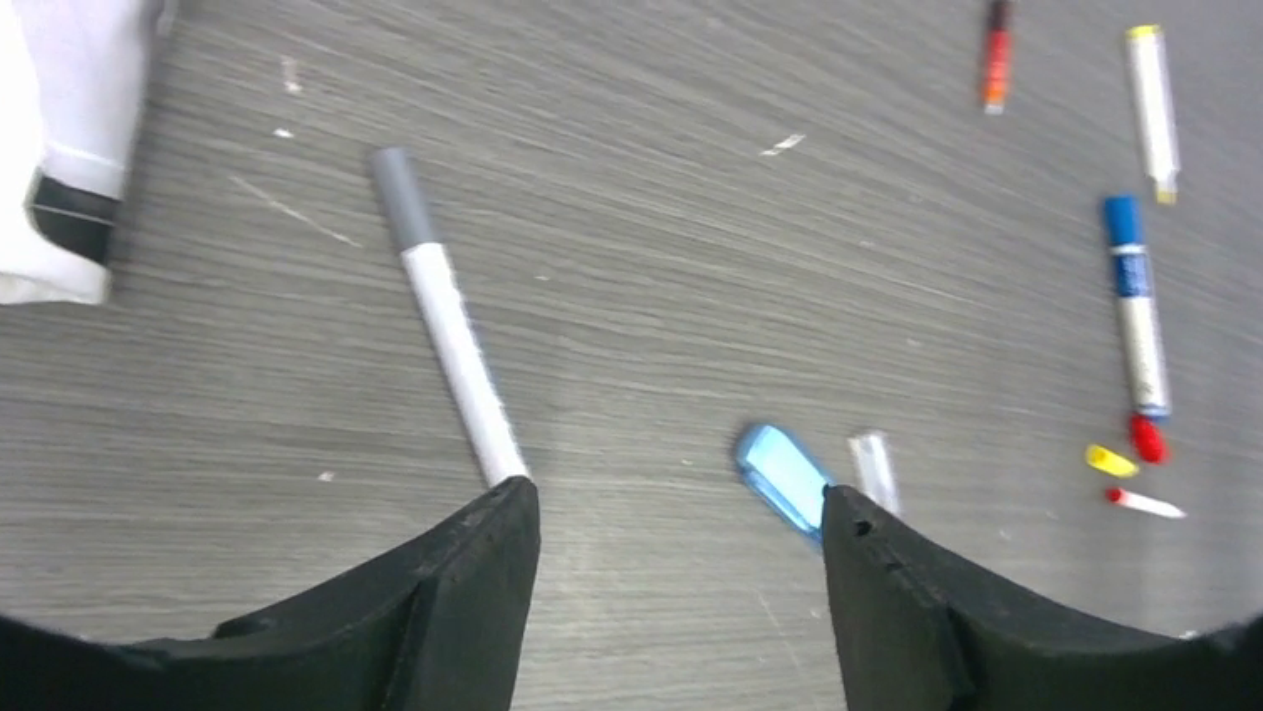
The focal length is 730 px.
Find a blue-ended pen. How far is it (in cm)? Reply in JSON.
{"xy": [1121, 205], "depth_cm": 43.4}
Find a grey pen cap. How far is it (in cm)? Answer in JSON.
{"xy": [395, 176], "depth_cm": 22.4}
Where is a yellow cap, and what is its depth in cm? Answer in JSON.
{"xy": [1101, 456], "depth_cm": 42.9}
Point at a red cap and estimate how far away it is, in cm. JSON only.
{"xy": [1146, 435], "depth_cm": 44.9}
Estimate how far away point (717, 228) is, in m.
0.29
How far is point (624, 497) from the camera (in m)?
0.27
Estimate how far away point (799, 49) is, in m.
0.32
